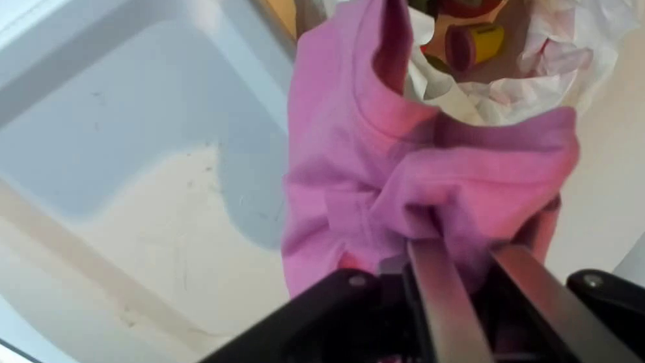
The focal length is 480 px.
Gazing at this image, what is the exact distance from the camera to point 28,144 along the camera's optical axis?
1.164 feet

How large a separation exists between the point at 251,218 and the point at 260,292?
0.331 feet

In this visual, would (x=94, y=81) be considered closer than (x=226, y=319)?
Yes

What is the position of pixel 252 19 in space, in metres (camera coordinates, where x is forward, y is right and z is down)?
(0.340, -0.048, -0.114)

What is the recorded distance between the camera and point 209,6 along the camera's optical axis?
33.1cm

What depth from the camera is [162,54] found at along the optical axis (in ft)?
1.131

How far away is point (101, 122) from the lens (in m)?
0.360

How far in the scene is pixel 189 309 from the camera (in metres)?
0.484

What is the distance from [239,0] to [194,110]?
89 millimetres

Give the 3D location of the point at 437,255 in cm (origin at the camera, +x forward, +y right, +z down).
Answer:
(12.3, 3.0, 2.0)

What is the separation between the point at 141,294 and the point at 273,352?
406mm

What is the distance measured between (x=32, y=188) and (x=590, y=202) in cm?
60.9

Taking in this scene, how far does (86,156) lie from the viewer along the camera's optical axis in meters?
0.368

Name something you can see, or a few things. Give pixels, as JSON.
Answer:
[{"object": "crumpled pink cloth", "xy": [340, 160]}]

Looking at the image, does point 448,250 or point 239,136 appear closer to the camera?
point 448,250

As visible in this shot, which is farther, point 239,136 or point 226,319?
point 226,319

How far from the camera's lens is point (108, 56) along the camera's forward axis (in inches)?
13.36

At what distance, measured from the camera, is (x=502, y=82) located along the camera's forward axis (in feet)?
1.444
